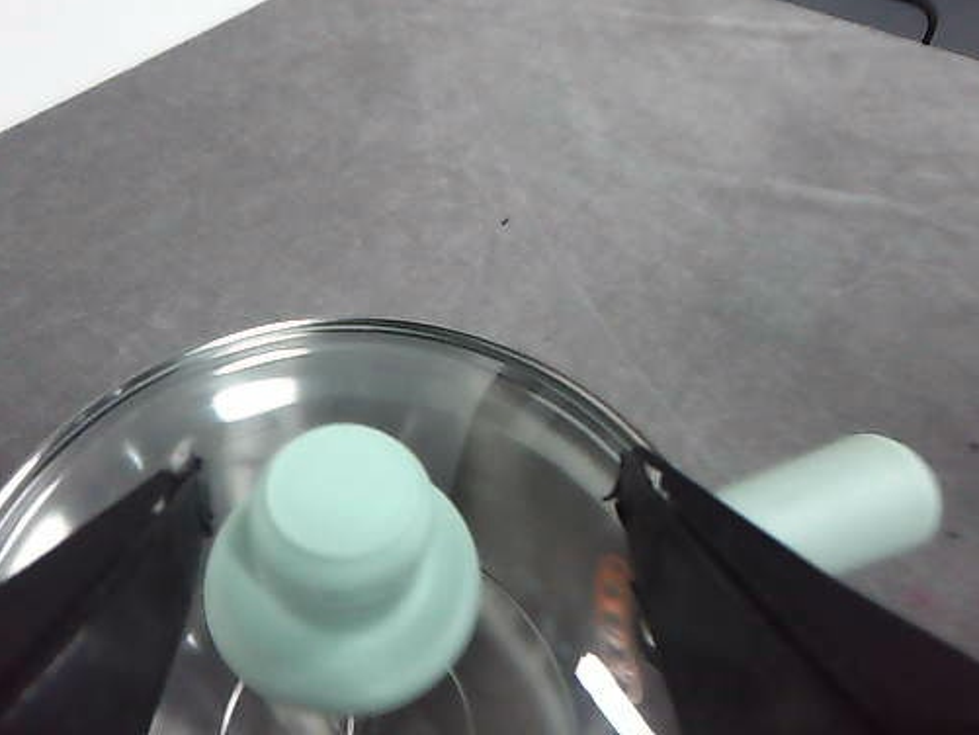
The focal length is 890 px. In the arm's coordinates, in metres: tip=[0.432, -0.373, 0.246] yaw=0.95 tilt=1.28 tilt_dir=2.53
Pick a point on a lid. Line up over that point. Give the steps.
Lid: pixel (520, 446)
Going straight down, the gripper lands at: (429, 648)
Error right in the picture ≈ 0.022 m
Error up in the picture ≈ 0.062 m
Picture right, in the arm's axes = (cos(yaw), sin(yaw)) = (cos(0.95), sin(0.95)) = (0.582, 0.813)
Picture up, in the arm's axes = (-sin(yaw), cos(yaw)) = (-0.813, 0.582)
Move = error right × picture right + error up × picture up = 0.022 × (0.582, 0.813) + 0.062 × (-0.813, 0.582) = (-0.038, 0.054) m
New position = tip + move = (0.432, -0.373) + (-0.038, 0.054) = (0.394, -0.319) m
Length of the move = √((-0.038)² + 0.054²) = 0.066 m
Lined up before moving (within 0.02 m)? 0.066 ≥ 0.02, so no
